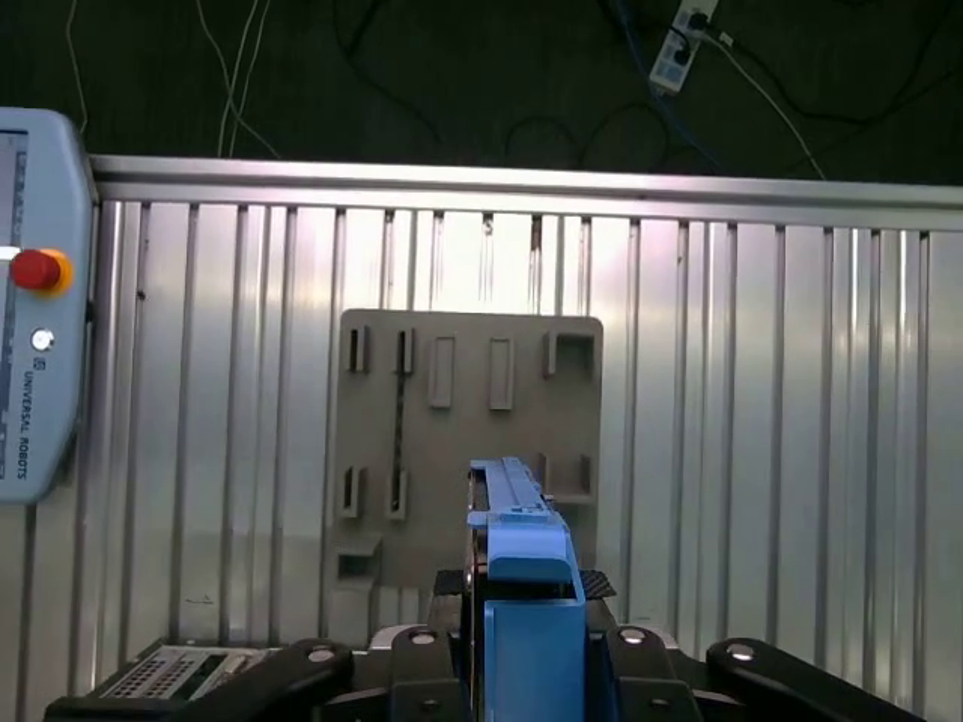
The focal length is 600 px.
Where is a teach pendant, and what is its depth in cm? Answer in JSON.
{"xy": [38, 376], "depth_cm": 44.1}
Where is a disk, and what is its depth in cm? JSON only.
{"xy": [519, 549], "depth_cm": 12.9}
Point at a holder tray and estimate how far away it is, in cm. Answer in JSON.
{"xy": [467, 406], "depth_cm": 47.1}
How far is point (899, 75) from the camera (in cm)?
133.9
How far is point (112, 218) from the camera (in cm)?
48.3
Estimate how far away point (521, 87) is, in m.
1.32
